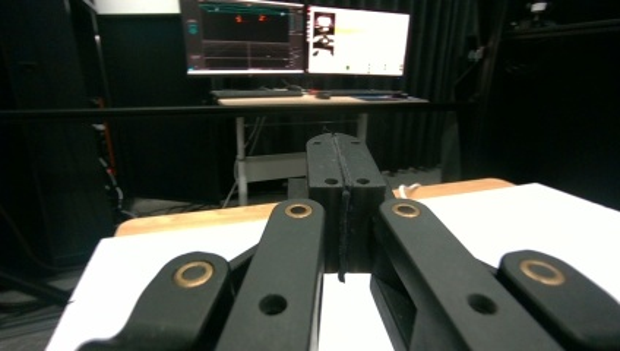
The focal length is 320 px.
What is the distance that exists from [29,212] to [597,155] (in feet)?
6.895

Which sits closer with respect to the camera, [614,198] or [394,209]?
[394,209]

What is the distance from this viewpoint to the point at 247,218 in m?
0.514

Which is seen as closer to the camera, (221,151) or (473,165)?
(473,165)

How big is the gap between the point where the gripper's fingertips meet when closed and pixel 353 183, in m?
0.024

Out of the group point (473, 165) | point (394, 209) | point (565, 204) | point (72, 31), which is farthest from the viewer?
point (473, 165)

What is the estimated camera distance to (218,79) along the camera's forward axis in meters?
1.824

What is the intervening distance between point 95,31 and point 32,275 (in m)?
1.294

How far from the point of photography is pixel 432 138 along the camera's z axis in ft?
8.861

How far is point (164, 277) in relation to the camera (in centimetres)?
5.8

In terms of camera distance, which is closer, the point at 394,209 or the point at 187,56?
the point at 394,209

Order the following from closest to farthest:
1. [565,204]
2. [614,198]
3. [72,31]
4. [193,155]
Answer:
[565,204]
[614,198]
[72,31]
[193,155]

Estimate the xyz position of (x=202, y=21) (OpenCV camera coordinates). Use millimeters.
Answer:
(-525, -755, 1541)

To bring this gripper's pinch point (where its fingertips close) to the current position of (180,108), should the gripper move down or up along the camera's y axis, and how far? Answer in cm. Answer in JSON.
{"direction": "up", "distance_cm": 22.3}

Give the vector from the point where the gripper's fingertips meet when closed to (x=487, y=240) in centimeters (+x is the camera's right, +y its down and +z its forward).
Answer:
(23.8, 8.9, 33.0)

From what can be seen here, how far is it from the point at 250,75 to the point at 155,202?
1094mm

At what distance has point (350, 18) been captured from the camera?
1798mm

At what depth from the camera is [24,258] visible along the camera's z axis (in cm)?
124.4

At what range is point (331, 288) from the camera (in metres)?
0.339

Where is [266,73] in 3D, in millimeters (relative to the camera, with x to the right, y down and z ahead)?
(-239, -564, 1754)

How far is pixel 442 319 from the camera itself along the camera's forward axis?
0.050 metres

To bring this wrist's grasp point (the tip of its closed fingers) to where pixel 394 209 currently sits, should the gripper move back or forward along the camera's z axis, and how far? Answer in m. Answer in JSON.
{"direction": "back", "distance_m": 0.033}

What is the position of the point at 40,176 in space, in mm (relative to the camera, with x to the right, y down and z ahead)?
(-1063, 2, 1239)

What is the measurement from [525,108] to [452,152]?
1.305ft

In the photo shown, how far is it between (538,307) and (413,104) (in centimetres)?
147.2

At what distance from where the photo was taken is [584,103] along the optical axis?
1.137 meters

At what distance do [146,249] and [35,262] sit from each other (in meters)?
1.275
